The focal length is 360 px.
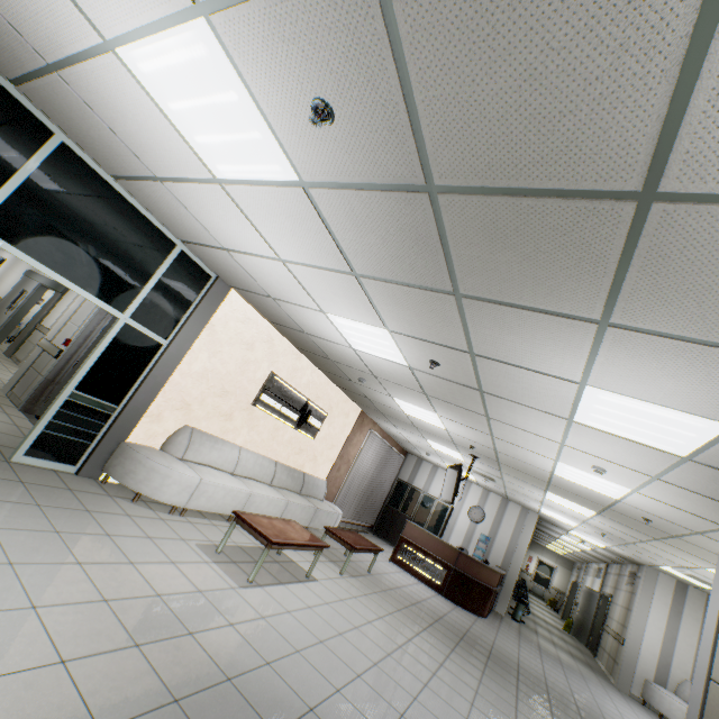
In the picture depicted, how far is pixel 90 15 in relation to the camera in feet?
6.95

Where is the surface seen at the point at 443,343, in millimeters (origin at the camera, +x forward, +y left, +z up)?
(3777, -879, 171)

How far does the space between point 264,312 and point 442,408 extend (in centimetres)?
343

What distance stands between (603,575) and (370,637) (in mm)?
15713

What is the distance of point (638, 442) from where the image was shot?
3.65 metres

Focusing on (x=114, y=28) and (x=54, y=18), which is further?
(x=54, y=18)

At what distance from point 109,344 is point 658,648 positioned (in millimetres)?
14740

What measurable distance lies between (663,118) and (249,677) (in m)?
4.12

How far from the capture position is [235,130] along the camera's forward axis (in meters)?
2.40

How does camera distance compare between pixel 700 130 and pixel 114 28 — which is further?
pixel 114 28

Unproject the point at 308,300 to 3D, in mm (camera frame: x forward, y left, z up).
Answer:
(4590, 653, 753)

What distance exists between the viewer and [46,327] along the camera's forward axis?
9531 millimetres

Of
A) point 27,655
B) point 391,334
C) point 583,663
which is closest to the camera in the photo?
point 27,655

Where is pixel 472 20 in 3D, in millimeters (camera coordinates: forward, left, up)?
(1279, -402, 1205)

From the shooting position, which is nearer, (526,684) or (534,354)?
(534,354)

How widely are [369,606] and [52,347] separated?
7037mm

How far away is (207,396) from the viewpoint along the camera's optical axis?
6004mm

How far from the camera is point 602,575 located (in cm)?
1540

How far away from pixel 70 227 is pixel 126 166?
1.01m

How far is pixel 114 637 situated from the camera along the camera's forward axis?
8.10 ft

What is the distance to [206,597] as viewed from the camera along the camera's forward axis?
354cm

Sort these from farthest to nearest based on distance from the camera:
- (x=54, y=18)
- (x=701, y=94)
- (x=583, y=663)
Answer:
(x=583, y=663) > (x=54, y=18) > (x=701, y=94)

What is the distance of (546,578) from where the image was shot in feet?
83.5
